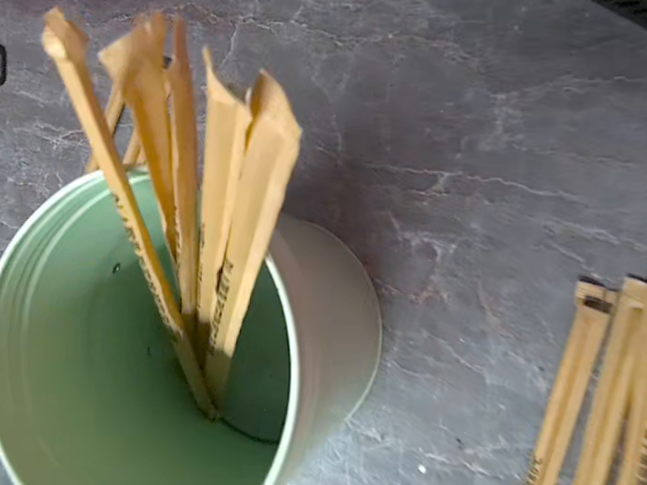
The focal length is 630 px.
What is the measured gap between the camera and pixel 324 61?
33.5 cm

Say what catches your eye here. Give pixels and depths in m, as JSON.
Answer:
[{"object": "storage container", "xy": [63, 347], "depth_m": 0.224}]

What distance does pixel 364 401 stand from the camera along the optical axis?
0.319 meters

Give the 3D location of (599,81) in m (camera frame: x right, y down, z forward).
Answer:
(0.124, -0.071, 0.306)

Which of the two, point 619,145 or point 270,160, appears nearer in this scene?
point 270,160

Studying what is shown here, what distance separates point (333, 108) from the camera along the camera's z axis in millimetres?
332

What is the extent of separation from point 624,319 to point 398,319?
0.312 feet

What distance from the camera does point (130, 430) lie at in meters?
0.245

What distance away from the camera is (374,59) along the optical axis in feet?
1.080

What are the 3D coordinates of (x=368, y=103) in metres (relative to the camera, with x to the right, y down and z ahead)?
(0.021, -0.068, 0.328)

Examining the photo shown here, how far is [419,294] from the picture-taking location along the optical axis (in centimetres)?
31.7

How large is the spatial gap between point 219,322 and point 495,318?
0.144 m

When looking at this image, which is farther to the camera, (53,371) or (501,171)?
(501,171)

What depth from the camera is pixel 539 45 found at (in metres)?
0.313

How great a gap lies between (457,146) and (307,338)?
172mm

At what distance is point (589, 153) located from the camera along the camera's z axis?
0.305 metres

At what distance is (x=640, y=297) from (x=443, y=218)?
0.086m

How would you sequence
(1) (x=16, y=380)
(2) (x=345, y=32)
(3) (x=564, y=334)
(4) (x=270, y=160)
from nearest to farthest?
(4) (x=270, y=160) → (1) (x=16, y=380) → (3) (x=564, y=334) → (2) (x=345, y=32)
